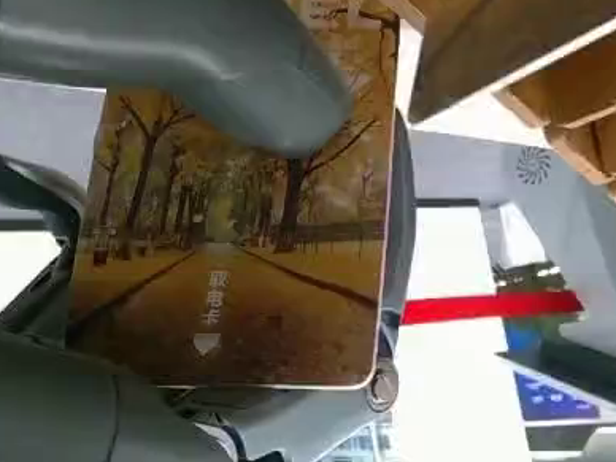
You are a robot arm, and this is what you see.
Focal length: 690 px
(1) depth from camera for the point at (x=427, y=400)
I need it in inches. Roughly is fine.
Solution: About 137 inches.
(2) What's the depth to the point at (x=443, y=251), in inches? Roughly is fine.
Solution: The depth is 154 inches.
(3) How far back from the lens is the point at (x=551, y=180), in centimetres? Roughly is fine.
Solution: Close to 147 centimetres.
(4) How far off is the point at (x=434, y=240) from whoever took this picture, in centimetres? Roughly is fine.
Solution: 388 centimetres, roughly.
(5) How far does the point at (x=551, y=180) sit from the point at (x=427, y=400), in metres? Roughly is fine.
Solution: They're about 2.25 metres apart.
